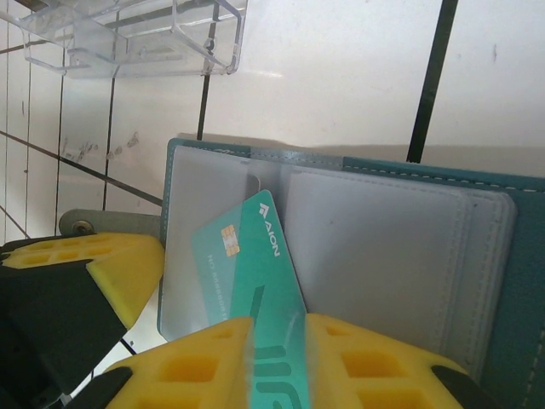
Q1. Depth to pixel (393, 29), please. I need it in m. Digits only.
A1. 0.096

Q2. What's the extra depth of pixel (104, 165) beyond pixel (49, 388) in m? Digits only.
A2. 0.089

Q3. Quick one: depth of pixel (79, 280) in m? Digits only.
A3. 0.132

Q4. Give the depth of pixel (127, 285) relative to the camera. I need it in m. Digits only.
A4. 0.145

